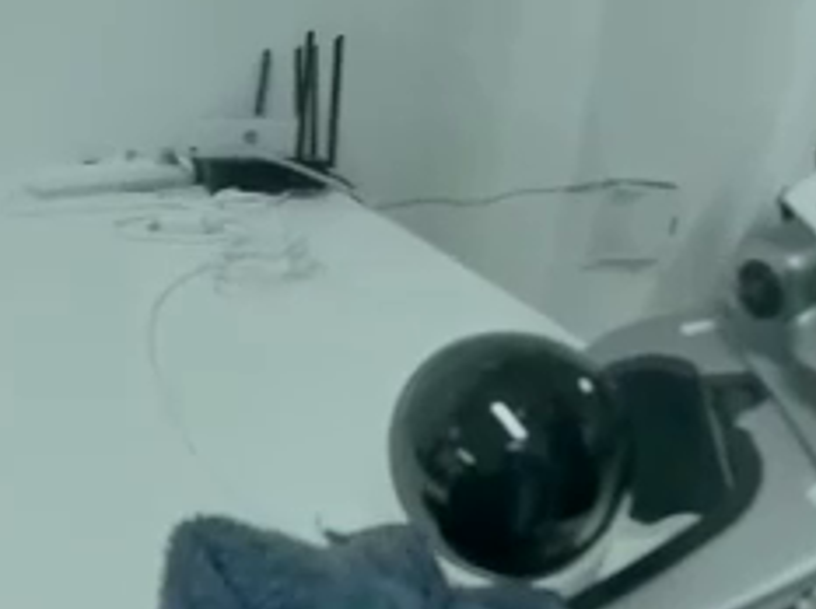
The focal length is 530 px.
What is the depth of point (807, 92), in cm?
122.4
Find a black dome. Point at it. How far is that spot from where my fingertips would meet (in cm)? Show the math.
Where the fingertips would meet: pixel (403, 606), depth ≈ 11.0 cm
Black dome: pixel (509, 453), depth ≈ 10.6 cm
Ahead = object depth − fingertip depth = 10.6 − 11.0 = -0.4 cm
Right of the fingertips ≈ 2.1 cm
Down from the fingertips ≈ -3.5 cm
Total distance = √(ahead² + right² + down²) = √((-0.4)² + 2.1² + (-3.5)²) = 4.1 cm
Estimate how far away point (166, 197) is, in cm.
66.4
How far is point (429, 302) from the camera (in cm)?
42.6
